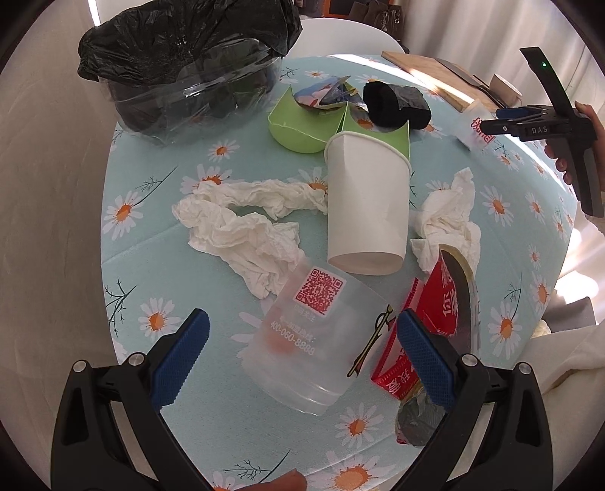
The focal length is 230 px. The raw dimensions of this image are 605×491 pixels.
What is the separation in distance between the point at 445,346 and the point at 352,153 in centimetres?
13.0

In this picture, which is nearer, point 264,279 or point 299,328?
point 299,328

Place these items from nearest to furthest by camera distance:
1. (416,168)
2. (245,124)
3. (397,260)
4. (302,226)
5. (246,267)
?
(397,260) → (246,267) → (302,226) → (416,168) → (245,124)

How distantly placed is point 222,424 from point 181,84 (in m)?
0.280

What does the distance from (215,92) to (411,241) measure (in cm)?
23.1

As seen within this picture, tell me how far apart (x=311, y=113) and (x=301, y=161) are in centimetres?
7.6

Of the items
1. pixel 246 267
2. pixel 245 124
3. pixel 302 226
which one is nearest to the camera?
pixel 246 267

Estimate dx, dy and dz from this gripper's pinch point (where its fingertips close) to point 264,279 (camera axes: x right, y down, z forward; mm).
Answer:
(-27, -10, 32)

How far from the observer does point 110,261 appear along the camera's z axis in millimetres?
172

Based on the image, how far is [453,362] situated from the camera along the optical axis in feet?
0.209

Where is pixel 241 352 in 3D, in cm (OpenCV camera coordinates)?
(-4.3, 7.7, 15.1)

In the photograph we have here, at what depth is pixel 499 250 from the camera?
7.64 inches

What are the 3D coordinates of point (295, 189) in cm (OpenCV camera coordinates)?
(-0.5, -4.3, 17.7)

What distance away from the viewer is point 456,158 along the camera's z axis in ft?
0.816

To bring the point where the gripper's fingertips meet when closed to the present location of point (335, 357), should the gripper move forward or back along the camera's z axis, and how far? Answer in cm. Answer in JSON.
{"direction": "back", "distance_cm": 3.2}

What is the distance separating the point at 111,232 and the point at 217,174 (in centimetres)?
13.3

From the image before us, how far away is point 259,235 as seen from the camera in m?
0.150

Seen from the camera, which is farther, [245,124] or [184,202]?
[245,124]

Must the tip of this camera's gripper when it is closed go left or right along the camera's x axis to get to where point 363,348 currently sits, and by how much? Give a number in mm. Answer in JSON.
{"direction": "right", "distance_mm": 30}

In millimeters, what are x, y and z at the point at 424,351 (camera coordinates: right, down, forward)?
(50, 43, 79)

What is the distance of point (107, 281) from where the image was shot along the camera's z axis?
16.4 centimetres

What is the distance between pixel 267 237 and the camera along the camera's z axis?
0.487 ft

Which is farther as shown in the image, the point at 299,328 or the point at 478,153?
the point at 478,153

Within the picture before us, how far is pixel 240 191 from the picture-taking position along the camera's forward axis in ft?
0.553

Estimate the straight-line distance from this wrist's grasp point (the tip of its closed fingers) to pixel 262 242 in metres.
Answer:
0.049

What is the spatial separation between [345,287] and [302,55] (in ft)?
1.784

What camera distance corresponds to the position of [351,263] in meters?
0.158
